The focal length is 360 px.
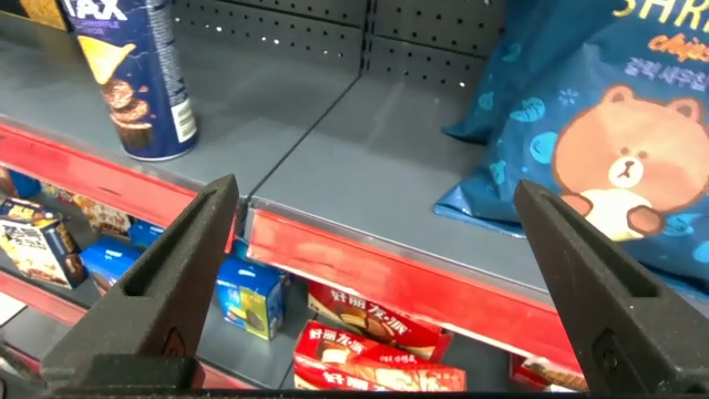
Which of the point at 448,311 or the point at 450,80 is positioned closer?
the point at 448,311

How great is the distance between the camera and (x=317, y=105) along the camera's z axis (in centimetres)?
39.1

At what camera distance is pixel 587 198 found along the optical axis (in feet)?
0.751

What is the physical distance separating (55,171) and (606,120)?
1.417 ft

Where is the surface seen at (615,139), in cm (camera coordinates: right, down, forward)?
(15.4, -3.6, 21.3)

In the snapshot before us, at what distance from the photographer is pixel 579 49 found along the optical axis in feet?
0.685

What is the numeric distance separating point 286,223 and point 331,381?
1.010 feet

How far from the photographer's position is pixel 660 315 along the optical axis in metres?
0.072

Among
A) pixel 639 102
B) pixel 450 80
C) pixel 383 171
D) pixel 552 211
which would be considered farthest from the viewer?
pixel 450 80

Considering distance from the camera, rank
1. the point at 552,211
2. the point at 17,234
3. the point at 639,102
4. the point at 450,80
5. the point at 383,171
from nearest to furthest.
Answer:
the point at 552,211, the point at 639,102, the point at 383,171, the point at 450,80, the point at 17,234

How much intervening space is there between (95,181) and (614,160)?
39.4cm

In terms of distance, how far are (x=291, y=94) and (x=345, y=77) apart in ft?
0.268

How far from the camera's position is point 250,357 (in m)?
0.554

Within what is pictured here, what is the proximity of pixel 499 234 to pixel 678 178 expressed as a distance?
0.351 feet

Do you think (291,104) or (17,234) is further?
(17,234)

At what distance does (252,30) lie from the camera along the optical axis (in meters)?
0.481

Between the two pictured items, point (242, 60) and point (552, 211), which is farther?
point (242, 60)

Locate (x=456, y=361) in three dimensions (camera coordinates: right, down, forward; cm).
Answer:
(16.2, 25.8, 57.3)

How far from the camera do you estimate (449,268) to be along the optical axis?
0.809ft

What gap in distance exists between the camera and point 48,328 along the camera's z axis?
2.888 feet

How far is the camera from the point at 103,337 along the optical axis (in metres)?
0.065

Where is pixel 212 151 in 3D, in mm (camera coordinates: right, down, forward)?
(-124, -42, 315)

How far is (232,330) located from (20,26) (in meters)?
0.517
